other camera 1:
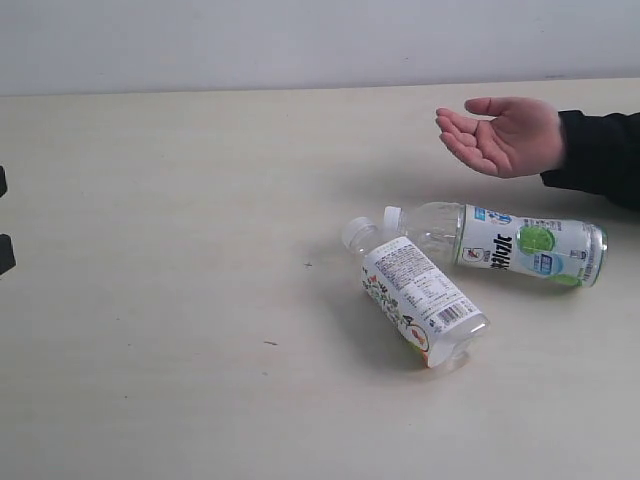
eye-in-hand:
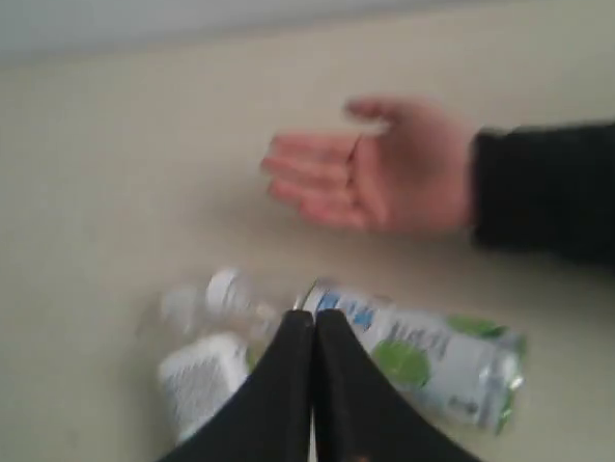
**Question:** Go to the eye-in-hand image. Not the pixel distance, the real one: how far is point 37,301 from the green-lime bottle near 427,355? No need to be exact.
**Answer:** Estimated: 40 cm.

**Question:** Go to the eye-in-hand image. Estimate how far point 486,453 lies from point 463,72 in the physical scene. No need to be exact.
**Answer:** Around 37 cm.

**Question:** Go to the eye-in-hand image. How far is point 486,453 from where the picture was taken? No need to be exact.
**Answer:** Its depth is about 36 cm.

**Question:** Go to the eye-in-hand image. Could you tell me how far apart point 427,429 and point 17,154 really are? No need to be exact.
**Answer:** 71 cm or so.

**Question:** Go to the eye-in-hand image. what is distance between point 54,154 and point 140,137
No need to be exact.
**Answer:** About 12 cm, straight-line.

